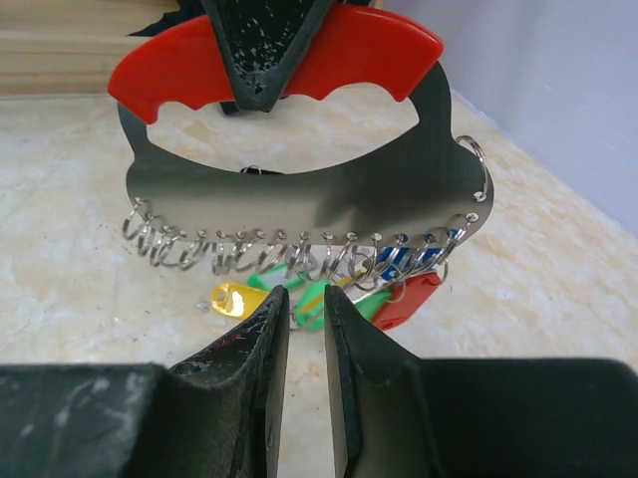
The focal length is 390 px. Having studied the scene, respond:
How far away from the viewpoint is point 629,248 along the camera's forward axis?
0.481 metres

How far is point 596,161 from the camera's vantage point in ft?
1.727

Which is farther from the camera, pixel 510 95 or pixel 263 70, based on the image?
pixel 510 95

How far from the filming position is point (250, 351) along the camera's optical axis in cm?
8.5

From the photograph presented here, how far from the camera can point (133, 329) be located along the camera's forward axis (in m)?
0.233

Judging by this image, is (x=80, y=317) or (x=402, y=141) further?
(x=80, y=317)

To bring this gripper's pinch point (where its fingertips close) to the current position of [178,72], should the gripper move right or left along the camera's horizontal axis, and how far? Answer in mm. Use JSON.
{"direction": "left", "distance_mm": 44}

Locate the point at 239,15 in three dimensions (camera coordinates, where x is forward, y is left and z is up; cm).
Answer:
(10.8, 2.2, 6.3)

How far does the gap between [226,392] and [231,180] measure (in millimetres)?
121

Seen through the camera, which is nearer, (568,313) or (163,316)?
(163,316)

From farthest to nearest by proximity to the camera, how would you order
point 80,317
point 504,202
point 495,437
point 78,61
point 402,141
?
point 504,202, point 78,61, point 80,317, point 402,141, point 495,437

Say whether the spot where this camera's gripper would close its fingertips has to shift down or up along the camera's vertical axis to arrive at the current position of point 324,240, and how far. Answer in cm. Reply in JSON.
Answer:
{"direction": "up", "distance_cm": 2.1}

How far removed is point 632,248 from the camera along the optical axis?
1.585ft

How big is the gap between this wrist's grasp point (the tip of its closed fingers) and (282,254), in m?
0.028

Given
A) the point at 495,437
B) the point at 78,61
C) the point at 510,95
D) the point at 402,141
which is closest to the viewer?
the point at 495,437

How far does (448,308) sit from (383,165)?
0.219 metres

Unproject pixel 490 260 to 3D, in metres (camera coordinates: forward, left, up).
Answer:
(0.382, -0.169, -0.018)

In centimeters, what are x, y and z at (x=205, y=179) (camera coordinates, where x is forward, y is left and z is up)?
(15.8, 4.6, 2.5)

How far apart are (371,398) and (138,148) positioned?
0.474 feet

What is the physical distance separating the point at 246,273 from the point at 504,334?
8.48 inches

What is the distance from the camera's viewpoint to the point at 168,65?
129 mm

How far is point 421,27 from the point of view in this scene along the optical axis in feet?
0.349

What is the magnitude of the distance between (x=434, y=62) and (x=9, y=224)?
282mm

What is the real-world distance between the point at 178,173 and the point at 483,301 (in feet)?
0.923

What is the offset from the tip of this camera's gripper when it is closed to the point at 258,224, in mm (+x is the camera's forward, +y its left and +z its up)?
(14, 21, 27)

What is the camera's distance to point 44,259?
0.247 m

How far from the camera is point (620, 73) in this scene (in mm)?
485
